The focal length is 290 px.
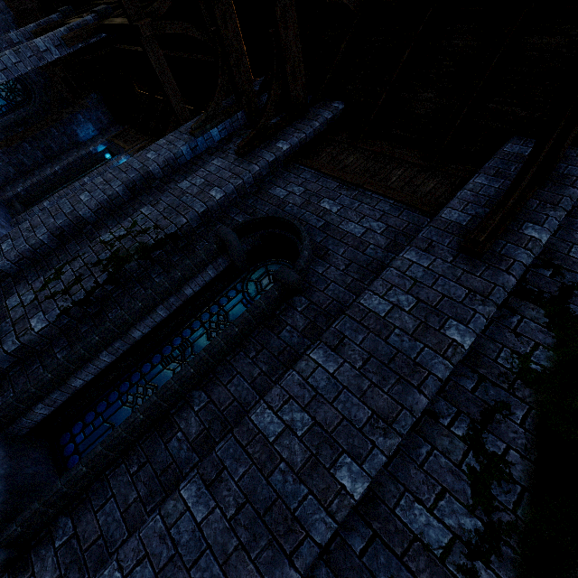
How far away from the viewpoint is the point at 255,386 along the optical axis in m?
2.93

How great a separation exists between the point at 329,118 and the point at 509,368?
193 inches

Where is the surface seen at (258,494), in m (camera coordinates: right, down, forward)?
(-0.23, 1.53, 2.15)

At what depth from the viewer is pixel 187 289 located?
389cm

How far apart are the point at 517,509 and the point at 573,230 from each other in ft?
9.63

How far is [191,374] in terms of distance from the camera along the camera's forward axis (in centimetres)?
292

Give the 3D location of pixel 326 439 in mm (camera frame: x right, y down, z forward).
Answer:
(294, 1180, 2268)

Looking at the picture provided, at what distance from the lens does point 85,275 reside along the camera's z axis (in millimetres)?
4059

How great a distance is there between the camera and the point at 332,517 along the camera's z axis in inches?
78.3

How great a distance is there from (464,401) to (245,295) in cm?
288

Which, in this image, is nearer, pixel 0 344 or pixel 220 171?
pixel 0 344

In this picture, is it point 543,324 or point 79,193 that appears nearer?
point 543,324

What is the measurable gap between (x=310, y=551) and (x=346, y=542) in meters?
0.36

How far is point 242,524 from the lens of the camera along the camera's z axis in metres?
2.07

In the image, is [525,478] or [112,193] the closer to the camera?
[525,478]

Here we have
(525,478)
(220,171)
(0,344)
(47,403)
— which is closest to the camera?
(525,478)

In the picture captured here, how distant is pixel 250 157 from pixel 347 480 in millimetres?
4773

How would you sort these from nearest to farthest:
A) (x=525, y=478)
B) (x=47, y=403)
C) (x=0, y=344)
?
(x=525, y=478) → (x=47, y=403) → (x=0, y=344)

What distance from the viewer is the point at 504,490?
2.10 meters

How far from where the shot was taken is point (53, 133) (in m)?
15.1

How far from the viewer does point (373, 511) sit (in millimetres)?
2184

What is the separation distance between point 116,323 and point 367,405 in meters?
2.99

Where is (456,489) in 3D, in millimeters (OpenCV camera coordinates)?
(1251, 1501, 2158)
